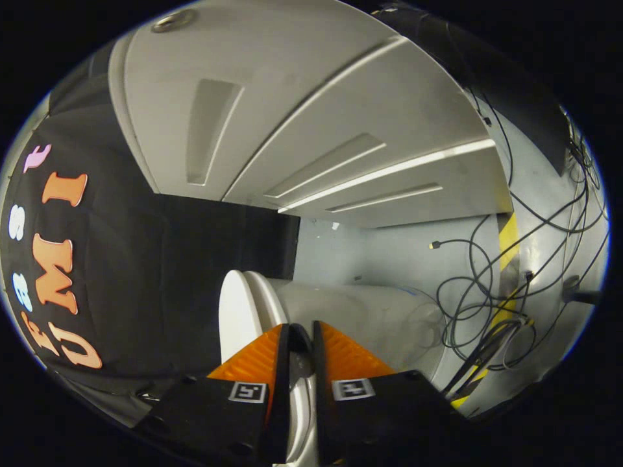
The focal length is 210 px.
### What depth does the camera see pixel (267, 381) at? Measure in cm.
6.9 cm

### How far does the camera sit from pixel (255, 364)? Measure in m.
0.082 m

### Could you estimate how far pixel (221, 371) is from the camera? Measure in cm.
7.1 cm

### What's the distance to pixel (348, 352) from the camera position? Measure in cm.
9.5 cm

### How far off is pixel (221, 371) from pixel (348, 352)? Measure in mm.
66 mm

